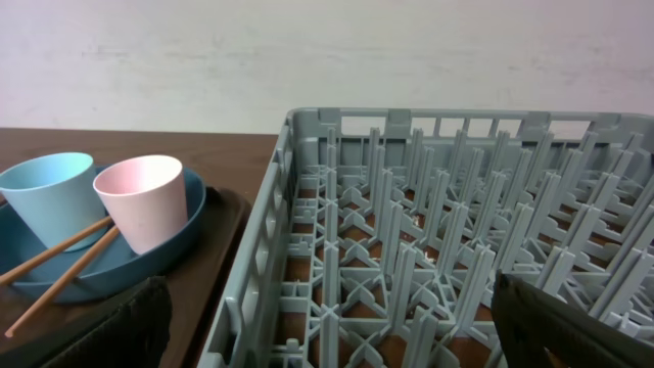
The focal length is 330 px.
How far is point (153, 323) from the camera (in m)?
0.09
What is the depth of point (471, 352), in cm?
25.0
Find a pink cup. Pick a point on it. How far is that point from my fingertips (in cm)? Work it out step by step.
Where the fingertips would meet: pixel (323, 304), depth ≈ 9.5 cm
Pink cup: pixel (135, 175), depth ≈ 33.1 cm
Forward = object depth - fingertip depth = 33.1 - 9.5 = 23.6 cm
Right of the fingertips ≈ -18.9 cm
Down from the fingertips ≈ -4.2 cm
Distance = √(forward² + right² + down²) = √(23.6² + (-18.9)² + (-4.2)²) = 30.5 cm
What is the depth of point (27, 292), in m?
0.26
